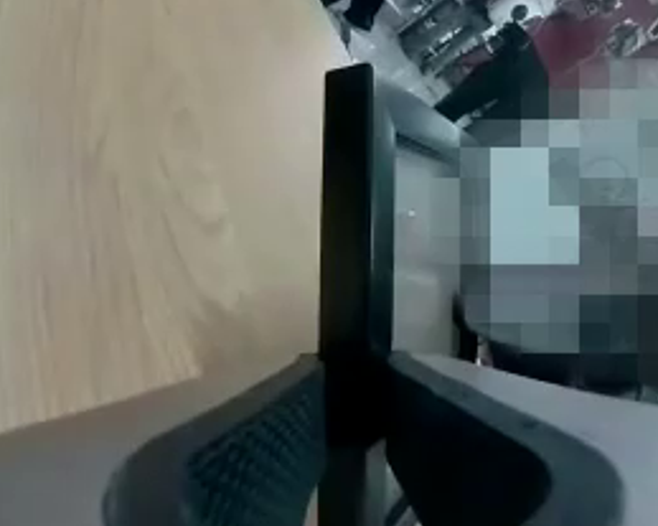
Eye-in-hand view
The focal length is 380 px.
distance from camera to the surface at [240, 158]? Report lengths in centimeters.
21.2 cm.
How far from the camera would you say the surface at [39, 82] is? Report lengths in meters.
0.127 m.
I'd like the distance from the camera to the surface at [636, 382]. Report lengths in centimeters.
16.1 cm.
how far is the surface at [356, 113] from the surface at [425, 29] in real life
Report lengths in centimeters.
405.3 cm.
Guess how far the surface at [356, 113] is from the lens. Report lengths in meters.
0.099 m.
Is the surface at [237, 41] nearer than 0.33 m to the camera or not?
Yes.
